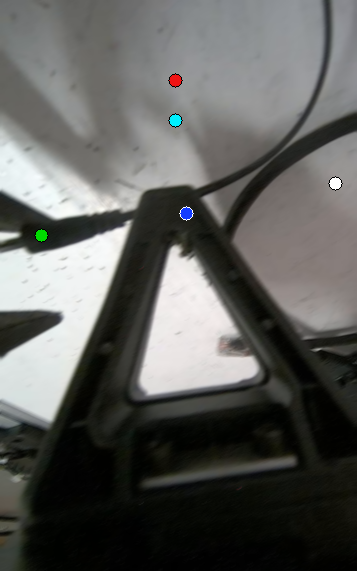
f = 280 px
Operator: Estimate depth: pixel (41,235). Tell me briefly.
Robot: Somewhere near 8.8 centimeters.
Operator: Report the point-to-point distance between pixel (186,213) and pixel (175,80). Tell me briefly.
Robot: Best guess: 4.8 centimeters.
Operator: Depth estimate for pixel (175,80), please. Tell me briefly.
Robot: Looks like 8.9 centimeters.
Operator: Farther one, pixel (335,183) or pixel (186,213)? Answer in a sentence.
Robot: Pixel (335,183), it's more distant.
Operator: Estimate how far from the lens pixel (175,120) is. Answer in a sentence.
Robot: Its depth is about 9.8 centimeters.
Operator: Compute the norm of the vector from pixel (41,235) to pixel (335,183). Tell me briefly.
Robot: Roughly 10.6 centimeters.
